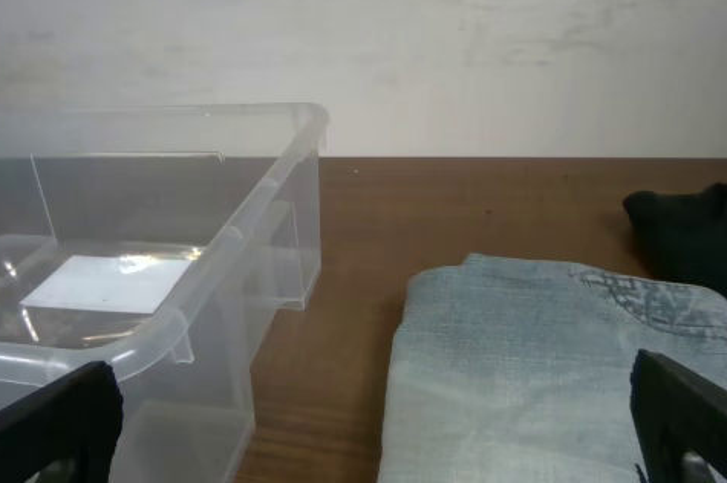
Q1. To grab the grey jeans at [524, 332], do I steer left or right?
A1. Right

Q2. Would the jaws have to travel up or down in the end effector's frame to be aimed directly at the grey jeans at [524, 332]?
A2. Down

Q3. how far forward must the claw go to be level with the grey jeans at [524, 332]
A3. About 0.148 meters

